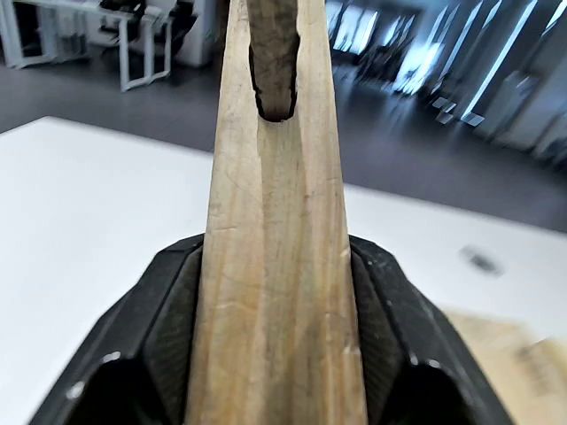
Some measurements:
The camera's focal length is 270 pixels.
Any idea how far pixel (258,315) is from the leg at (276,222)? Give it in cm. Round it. 3
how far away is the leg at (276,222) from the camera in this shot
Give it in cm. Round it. 8
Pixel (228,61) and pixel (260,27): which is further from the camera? pixel (228,61)
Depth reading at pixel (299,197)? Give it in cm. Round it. 8
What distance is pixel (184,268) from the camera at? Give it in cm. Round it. 7
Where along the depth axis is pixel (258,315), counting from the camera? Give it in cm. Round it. 7
